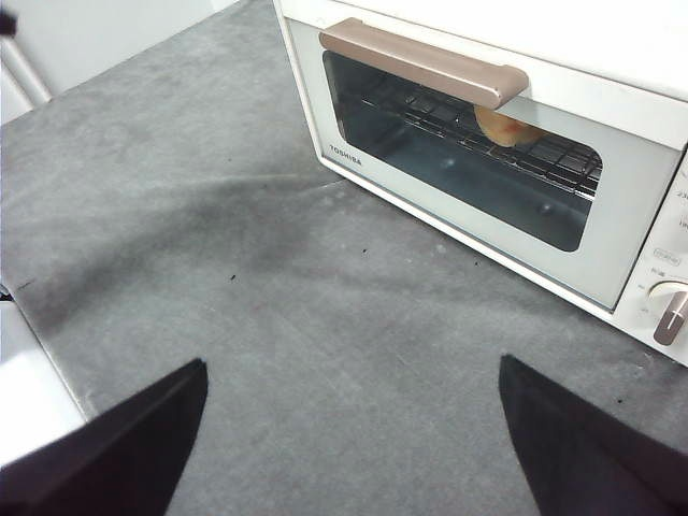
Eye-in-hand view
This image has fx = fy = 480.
Q1. A gripper heading camera-right to come level with the handle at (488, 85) halts here. Which error is this, stopped short or overshot?
A1. stopped short

Q2. Sliding the handle straight sideways out of the frame, which way is the shorter trip, left or right?
A2. right

